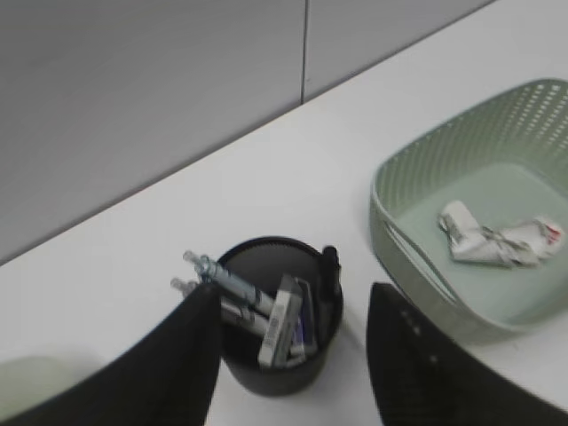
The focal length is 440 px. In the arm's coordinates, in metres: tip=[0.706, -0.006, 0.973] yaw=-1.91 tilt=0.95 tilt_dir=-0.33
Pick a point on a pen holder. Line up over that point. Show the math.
Pen holder: at (273, 382)
Where the gripper would land: (291, 421)
Gap right in the picture ≈ -0.009 m
Gap up in the picture ≈ 0.011 m
Picture right, in the arm's axes = (cos(yaw), sin(yaw)) = (cos(-1.91), sin(-1.91)) = (-0.333, -0.943)
Picture up, in the arm's axes = (-sin(yaw), cos(yaw)) = (0.943, -0.333)
Move = gap right × picture right + gap up × picture up = -0.009 × (-0.333, -0.943) + 0.011 × (0.943, -0.333) = (0.013, 0.005) m
New position = tip + move = (0.706, -0.006) + (0.013, 0.005) = (0.719, -0.001) m
Distance to move = √(0.013² + 0.005²) = 0.014 m
Lined up before moving (within 0.02 m)? 0.014 < 0.02, so yes
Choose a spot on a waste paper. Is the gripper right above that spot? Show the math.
Waste paper: at (497, 240)
Where the gripper would land: (291, 421)
Gap right in the picture ≈ 0.163 m
Gap up in the picture ≈ 0.127 m
Picture right, in the arm's axes = (cos(yaw), sin(yaw)) = (cos(-1.91), sin(-1.91)) = (-0.333, -0.943)
Picture up, in the arm's axes = (-sin(yaw), cos(yaw)) = (0.943, -0.333)
Move = gap right × picture right + gap up × picture up = 0.163 × (-0.333, -0.943) + 0.127 × (0.943, -0.333) = (0.065, -0.196) m
New position = tip + move = (0.706, -0.006) + (0.065, -0.196) = (0.771, -0.202) m
Distance to move = √(0.065² + (-0.196)²) = 0.206 m
Lined up (within 0.02 m)? 0.206 ≥ 0.02, so no
